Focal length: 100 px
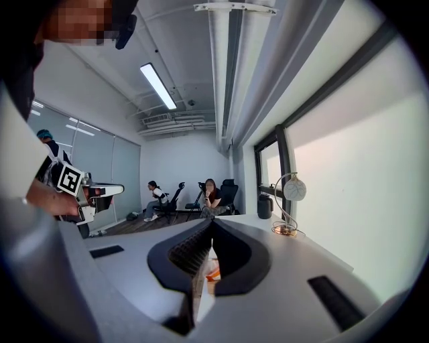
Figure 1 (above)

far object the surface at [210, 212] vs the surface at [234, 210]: The surface at [234, 210]
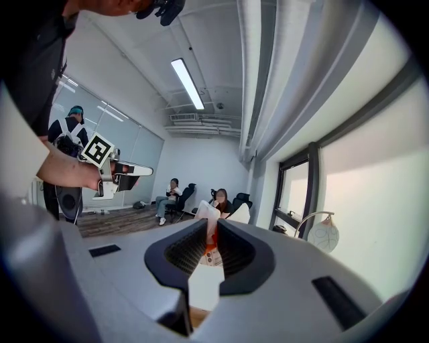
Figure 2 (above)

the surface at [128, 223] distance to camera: 1.64 metres
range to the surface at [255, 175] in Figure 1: 2.02 metres
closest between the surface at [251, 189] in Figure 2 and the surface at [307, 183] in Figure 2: The surface at [307, 183] in Figure 2
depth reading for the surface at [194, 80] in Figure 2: 1.89 metres
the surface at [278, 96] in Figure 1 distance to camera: 0.67 metres
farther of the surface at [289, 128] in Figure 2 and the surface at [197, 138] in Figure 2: The surface at [197, 138] in Figure 2
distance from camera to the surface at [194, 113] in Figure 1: 2.79 metres
